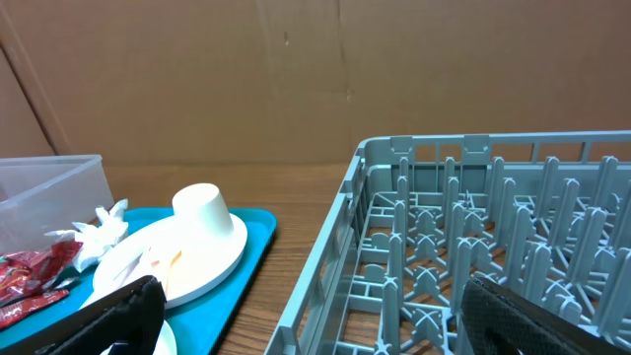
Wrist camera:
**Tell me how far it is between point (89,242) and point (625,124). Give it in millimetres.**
Roughly 803 millimetres in a straight line.

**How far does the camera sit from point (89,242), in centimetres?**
The depth is 41.8 centimetres.

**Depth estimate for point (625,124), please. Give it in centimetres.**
Somewhere near 49.4 centimetres.

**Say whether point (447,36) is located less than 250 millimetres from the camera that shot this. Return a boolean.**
False

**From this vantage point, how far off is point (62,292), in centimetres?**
The depth is 37.8 centimetres.

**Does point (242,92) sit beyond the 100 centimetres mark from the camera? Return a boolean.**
False

